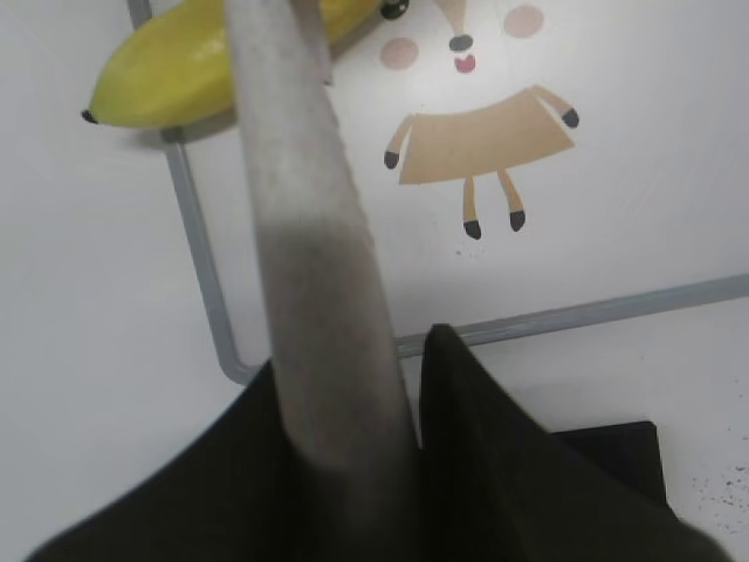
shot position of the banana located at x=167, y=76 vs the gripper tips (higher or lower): Higher
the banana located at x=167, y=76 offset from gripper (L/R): Left by 6.1cm
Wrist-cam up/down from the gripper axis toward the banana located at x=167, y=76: Up
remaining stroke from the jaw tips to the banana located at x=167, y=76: 8.9cm
